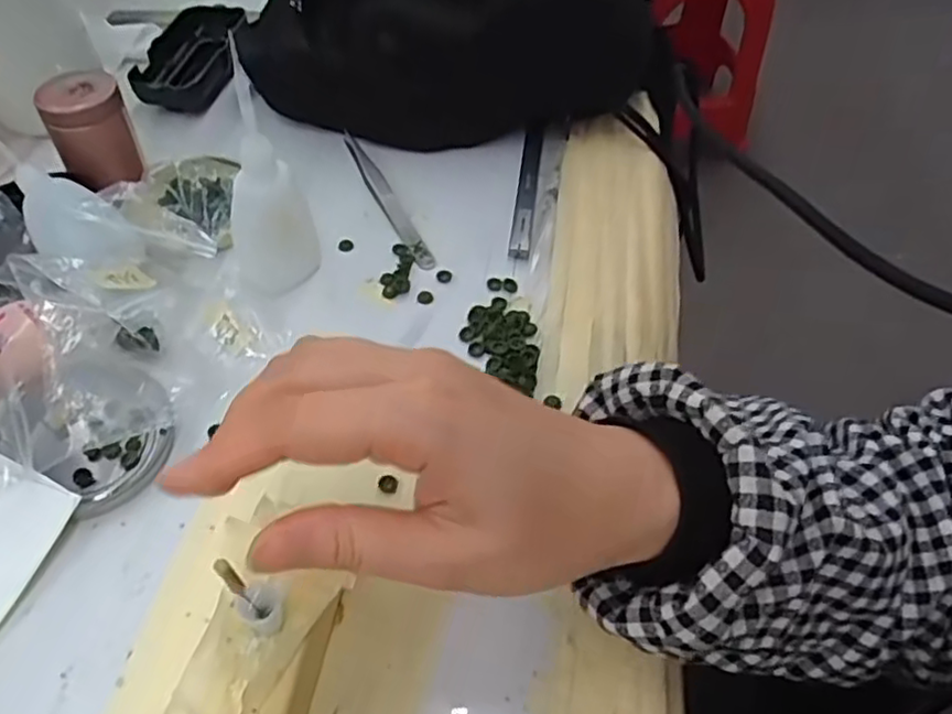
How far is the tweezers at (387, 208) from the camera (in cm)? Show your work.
Opposite edges: (345, 132), (431, 270)
True span across the view ≈ 9.6 cm
Span in the image = √((431 − 345)² + (270 − 132)²) = 163 px
Focal length ≈ 710 px
Distance from the camera = focal length × true span ÷ span in the image = 710 × 9.6 ÷ 163 = 41.8 cm
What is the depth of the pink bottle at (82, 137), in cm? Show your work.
Opposite edges: (66, 73), (107, 187)
True span across the view ≈ 7.0 cm
Span in the image = √((107 − 66)² + (187 − 73)²) = 121 px
Distance from the camera = focal length × true span ÷ span in the image = 710 × 7.0 ÷ 121 = 41.1 cm
